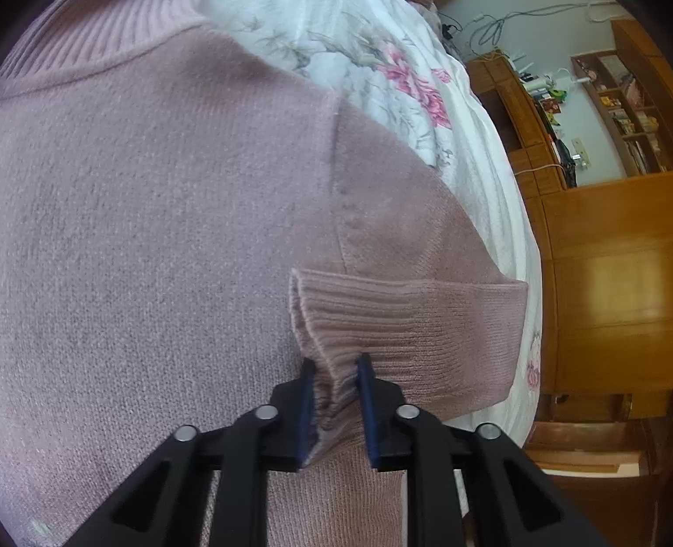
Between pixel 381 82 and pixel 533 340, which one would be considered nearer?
pixel 381 82

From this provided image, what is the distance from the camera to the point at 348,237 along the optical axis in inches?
5.24

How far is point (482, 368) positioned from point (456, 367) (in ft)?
0.11

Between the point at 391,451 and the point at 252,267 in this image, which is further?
the point at 252,267

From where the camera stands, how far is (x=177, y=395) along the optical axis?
78 millimetres

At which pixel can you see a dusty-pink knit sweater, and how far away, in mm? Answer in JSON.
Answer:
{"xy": [160, 203], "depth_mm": 82}

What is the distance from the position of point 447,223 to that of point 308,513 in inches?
8.24

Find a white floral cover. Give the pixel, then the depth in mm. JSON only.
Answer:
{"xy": [380, 72], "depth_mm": 189}

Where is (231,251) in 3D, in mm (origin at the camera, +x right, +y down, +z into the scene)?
(-41, -9, 99)

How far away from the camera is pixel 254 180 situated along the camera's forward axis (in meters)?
0.11

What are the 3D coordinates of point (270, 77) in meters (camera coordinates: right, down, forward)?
(-0.035, -0.107, 0.114)

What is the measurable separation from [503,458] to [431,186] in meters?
0.17

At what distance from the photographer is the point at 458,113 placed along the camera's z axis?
0.31 m

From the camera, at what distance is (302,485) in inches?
3.94

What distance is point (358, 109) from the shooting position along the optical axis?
0.15 meters

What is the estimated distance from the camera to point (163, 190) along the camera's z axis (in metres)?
0.08

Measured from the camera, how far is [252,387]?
0.316 ft

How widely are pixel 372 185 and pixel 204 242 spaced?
97mm

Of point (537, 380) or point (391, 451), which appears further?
point (537, 380)
